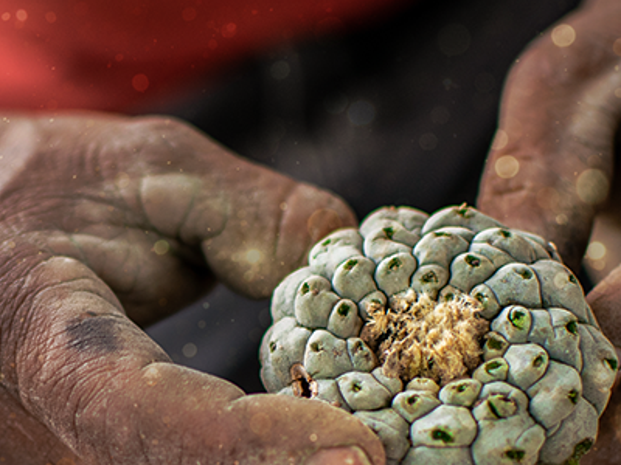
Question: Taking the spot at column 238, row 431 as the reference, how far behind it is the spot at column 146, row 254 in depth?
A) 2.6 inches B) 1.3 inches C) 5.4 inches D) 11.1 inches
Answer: A

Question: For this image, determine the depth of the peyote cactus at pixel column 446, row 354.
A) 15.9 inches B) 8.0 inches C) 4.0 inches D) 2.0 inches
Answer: B

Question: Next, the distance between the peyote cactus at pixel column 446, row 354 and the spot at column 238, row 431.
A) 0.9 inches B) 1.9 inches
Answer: B

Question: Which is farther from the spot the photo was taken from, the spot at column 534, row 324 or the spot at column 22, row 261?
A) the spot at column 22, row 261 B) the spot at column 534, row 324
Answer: A

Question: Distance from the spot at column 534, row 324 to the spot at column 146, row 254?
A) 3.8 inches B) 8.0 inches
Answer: A

